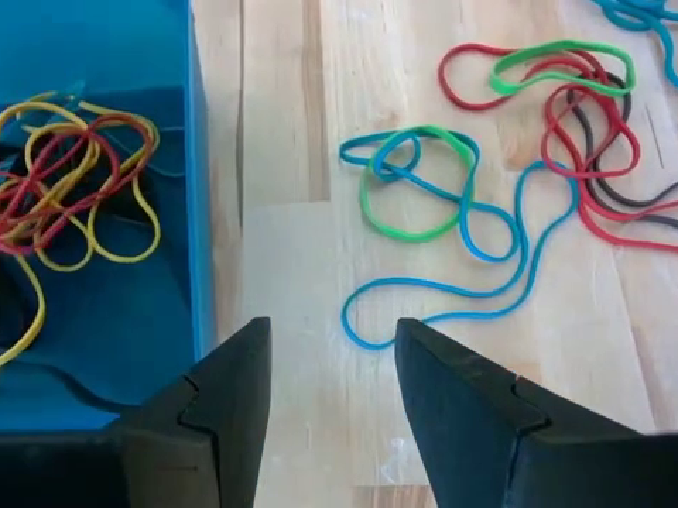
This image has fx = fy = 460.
From the end effector fingertips to the teal-blue bin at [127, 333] it is 13.1 centimeters.
